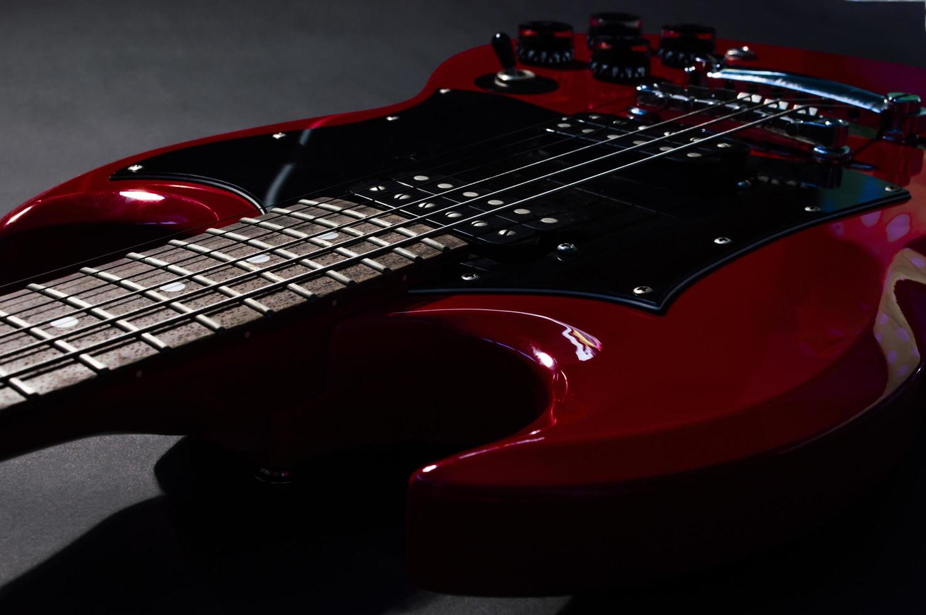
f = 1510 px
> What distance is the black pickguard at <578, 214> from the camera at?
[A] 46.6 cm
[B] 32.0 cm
A
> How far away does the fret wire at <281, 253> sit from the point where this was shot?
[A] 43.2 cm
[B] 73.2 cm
A
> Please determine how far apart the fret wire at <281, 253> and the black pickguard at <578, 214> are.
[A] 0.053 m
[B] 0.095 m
B
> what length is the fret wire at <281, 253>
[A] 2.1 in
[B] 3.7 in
A
